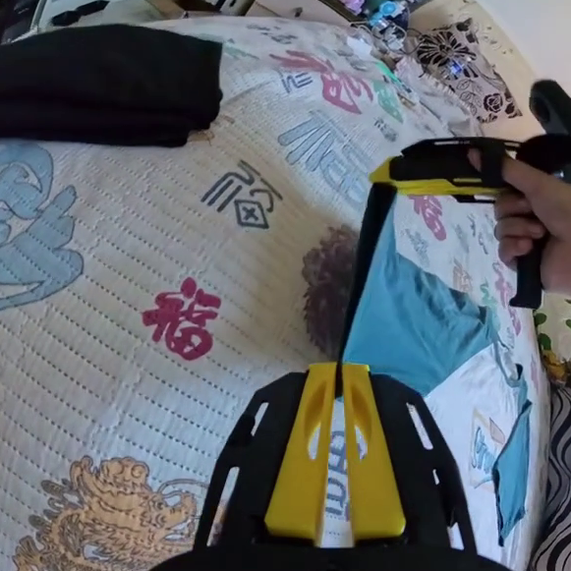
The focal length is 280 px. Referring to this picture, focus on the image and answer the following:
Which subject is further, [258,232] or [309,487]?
[258,232]

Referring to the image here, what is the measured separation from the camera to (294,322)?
0.20 meters

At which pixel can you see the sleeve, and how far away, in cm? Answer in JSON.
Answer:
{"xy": [414, 319], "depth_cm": 27.3}

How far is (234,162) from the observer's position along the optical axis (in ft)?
0.74

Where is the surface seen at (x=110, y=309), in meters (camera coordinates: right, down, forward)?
(-0.101, 0.008, 0.146)

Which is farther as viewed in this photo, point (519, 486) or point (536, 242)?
point (519, 486)

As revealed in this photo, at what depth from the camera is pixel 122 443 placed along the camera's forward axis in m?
0.12

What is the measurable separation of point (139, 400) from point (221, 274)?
0.303 ft

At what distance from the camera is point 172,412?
14.1 centimetres

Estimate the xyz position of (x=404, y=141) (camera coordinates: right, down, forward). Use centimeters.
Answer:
(21.9, -30.3, 49.7)

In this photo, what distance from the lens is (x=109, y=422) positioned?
4.80 inches

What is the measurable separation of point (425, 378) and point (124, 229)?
0.29 metres

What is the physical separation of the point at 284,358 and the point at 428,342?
0.18 metres

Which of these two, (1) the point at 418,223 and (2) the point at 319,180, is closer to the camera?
(2) the point at 319,180

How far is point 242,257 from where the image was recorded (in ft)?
0.65

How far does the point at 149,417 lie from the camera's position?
0.13 meters

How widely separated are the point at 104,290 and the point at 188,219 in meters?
0.07

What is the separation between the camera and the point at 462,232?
1.571ft
